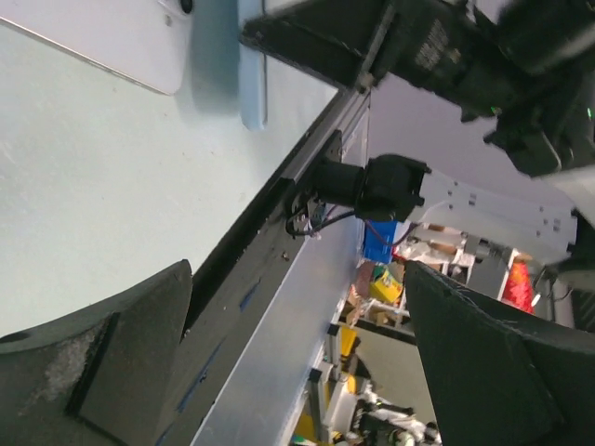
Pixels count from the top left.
Input: Could you estimate how far the spot at [120, 170] is from the camera (cm)?
Output: 21.8 centimetres
Input: Do you think the spot at [296, 328] or the spot at [373, 282] is closer to the camera?
Output: the spot at [296, 328]
Input: The spot at [373, 282] to the spot at [202, 431], how far (cm)?
Output: 67.4 centimetres
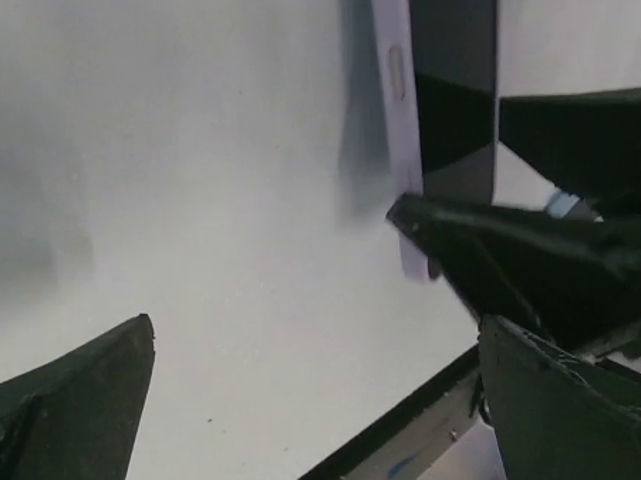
Input: Could you estimate how far the spot at [476, 439] is from the camera (cm)?
Output: 66.7 centimetres
Input: Do you think the spot at [208, 225] or the spot at [550, 476] is closer to the camera?
Output: the spot at [550, 476]
Input: The spot at [462, 37] to the spot at [476, 439], how far (cm)?
Output: 57.7 centimetres
